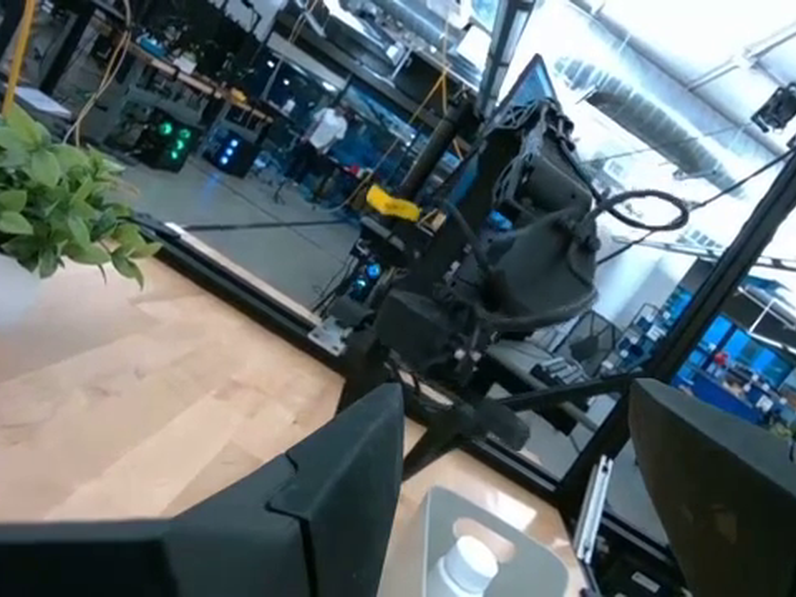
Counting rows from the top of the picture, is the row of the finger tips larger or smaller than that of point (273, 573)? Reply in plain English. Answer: The row number is smaller for the finger tips.
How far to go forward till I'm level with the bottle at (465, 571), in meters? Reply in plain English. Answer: Depth-wise, along the approach, the bottle at (465, 571) lies in front of the fingers by 0.187 m.
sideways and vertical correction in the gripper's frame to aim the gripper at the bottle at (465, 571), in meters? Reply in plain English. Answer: To line the gripper up with the bottle at (465, 571) in its own frame, it should move 0.010 m to the left and 0.244 m down.
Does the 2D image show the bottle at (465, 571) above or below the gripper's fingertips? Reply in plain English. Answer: The bottle at (465, 571) appears below the gripper's fingertips in the 2D image.
